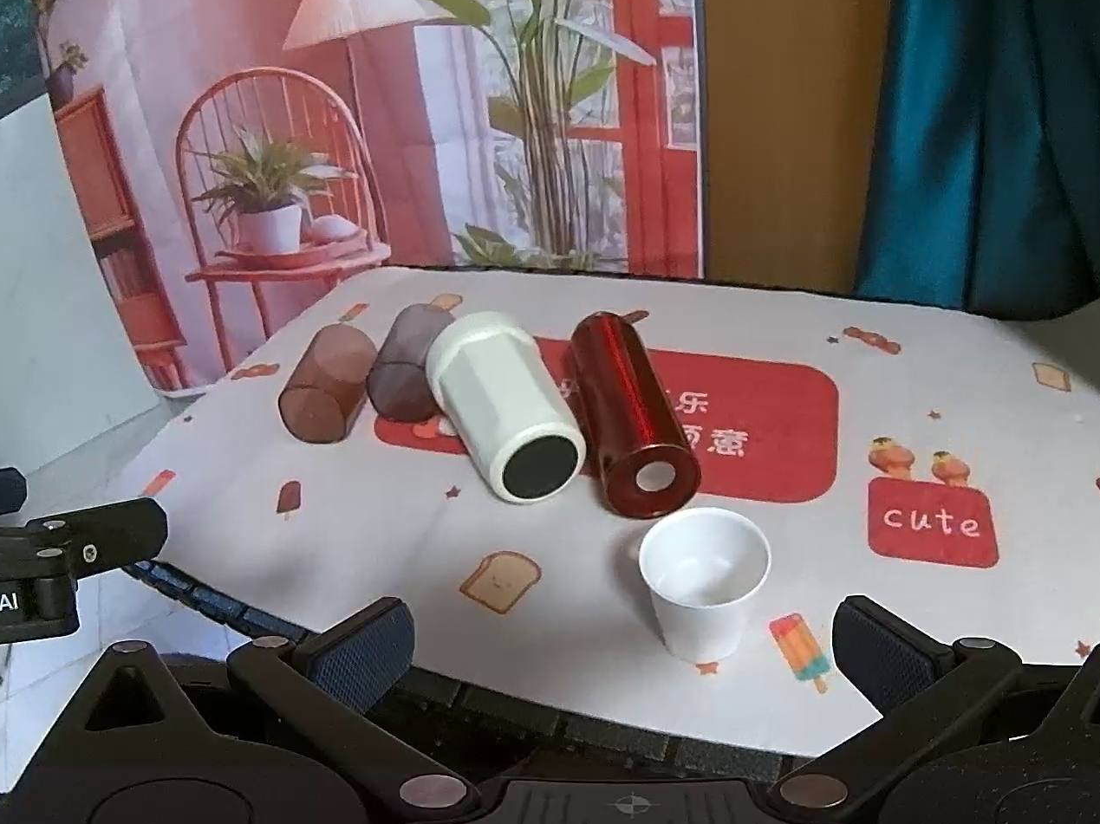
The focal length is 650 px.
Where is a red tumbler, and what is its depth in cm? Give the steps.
Pixel: (631, 415)
Endpoints: (588, 433), (668, 397)
Size in pixels = sqrt((668 - 588)^2 + (433 - 397)^2) = 88 px
Physical size: about 6.1 cm
Distance from the camera = focal length * physical size / size in pixels = 650 * 6.1 / 88 = 45.1 cm
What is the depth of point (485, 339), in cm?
46.3
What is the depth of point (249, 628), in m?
0.369
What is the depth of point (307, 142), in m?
0.841
